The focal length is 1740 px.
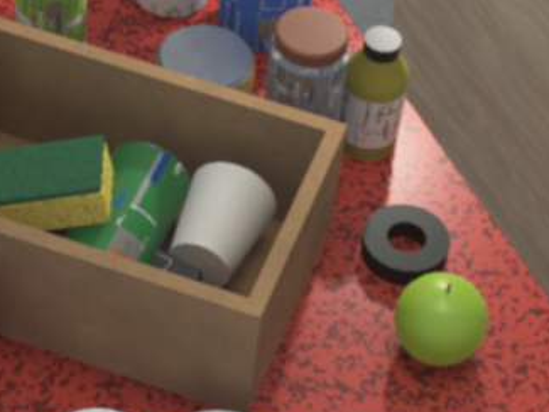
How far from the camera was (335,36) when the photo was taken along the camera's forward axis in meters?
1.366

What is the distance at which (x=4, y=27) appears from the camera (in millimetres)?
1358

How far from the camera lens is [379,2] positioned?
2.713 meters

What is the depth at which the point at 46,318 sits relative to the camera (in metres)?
1.278

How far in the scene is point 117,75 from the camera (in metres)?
1.349

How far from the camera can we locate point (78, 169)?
4.186 ft

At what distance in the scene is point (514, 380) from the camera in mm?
1324

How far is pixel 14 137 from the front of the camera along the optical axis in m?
1.442
